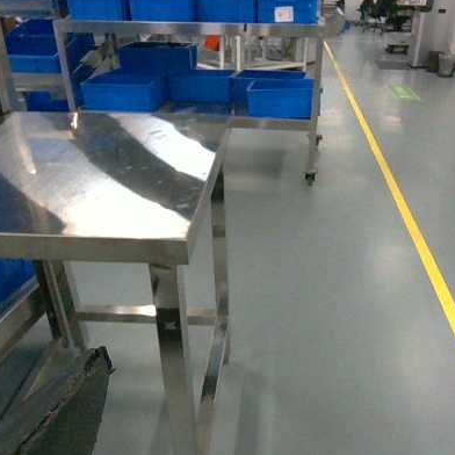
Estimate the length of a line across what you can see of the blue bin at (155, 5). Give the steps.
Physical size ≈ 34.2 cm
Opposite edges: (130, 5), (194, 5)
Size in pixels = 194 - 130 = 64 px
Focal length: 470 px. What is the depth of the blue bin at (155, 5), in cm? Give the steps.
Depth = focal length * physical size / size in pixels = 470 * 34.2 / 64 = 251.2 cm
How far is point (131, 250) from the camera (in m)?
0.590
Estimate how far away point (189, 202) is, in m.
0.684
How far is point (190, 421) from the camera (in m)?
0.768
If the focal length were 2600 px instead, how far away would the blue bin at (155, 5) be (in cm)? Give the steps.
Depth = focal length * physical size / size in pixels = 2600 * 34.2 / 64 = 1389.4 cm
